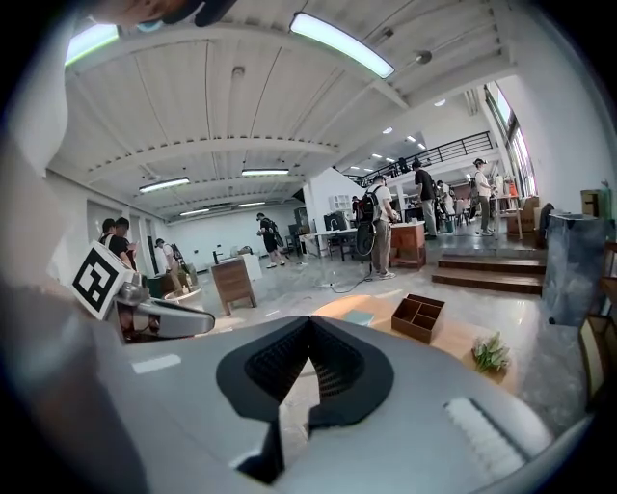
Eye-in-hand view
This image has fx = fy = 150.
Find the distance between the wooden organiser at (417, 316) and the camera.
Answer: 48.9 centimetres
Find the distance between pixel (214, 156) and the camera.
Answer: 240.8 centimetres
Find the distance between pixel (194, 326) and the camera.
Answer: 12.3 centimetres
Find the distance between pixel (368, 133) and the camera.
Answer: 236.3 centimetres
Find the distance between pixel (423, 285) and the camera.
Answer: 154.7 centimetres
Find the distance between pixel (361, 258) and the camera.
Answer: 324.7 centimetres
